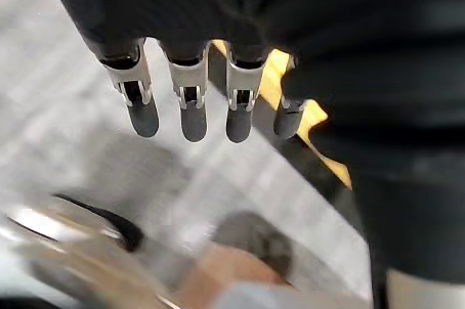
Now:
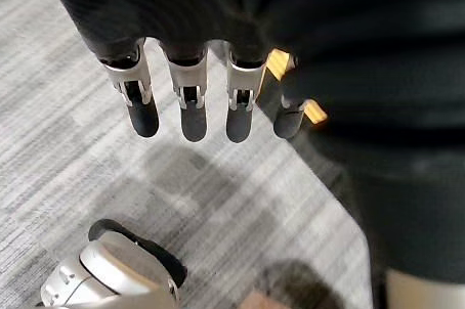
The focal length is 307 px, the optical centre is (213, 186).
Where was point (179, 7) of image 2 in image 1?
on the gripper
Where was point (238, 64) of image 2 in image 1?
on the gripper
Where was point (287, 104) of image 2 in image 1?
on the gripper
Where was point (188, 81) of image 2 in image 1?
on the gripper
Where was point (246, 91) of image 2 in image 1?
on the gripper
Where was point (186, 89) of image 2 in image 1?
on the gripper
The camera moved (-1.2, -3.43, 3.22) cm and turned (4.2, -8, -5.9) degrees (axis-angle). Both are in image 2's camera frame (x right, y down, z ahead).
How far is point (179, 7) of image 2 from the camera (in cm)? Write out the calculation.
In image 1: it moves with the camera, so can't triangulate
Estimated depth ≈ 7.7 cm
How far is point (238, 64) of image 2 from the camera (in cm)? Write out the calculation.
In image 1: it moves with the camera, so can't triangulate
Estimated depth ≈ 15.0 cm
